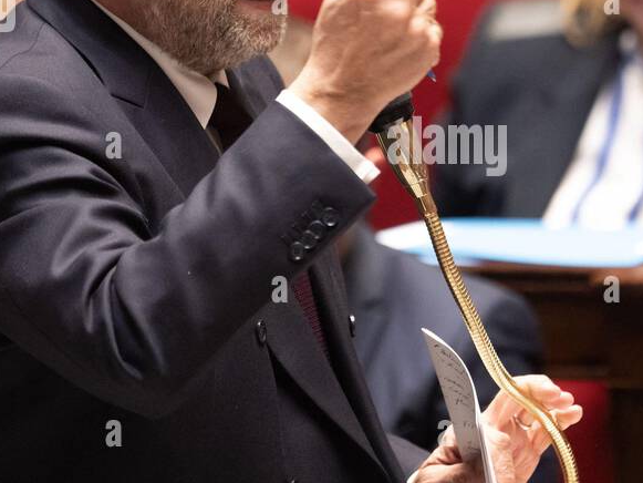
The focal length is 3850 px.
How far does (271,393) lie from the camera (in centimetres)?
225

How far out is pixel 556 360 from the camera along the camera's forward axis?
350cm

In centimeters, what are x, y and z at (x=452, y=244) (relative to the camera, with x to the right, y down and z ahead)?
(12, 0, 368)

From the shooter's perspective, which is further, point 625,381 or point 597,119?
point 597,119

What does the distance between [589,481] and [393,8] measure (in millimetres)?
1372

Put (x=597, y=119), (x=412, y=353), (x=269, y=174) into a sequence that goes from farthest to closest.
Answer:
(x=597, y=119)
(x=412, y=353)
(x=269, y=174)

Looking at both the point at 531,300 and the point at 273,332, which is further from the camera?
the point at 531,300

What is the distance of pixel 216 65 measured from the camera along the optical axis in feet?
7.58

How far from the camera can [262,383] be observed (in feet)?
7.35

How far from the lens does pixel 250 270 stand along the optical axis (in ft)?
6.56

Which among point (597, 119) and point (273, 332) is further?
point (597, 119)

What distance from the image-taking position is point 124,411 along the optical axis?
2.18 meters

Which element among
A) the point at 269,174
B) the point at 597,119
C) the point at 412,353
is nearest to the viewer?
the point at 269,174

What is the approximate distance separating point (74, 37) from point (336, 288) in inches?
11.8

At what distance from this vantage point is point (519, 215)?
4631mm

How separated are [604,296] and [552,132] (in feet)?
4.21

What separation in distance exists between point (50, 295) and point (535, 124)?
2772 millimetres

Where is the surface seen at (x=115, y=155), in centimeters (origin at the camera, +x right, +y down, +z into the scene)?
(-11, -5, 215)

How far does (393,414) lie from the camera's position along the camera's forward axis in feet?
10.7

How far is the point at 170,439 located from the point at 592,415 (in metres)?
1.25

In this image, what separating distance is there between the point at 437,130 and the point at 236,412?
271 cm

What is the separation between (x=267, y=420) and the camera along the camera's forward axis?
7.35 ft

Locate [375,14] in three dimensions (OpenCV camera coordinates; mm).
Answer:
(29, -120, 2048)
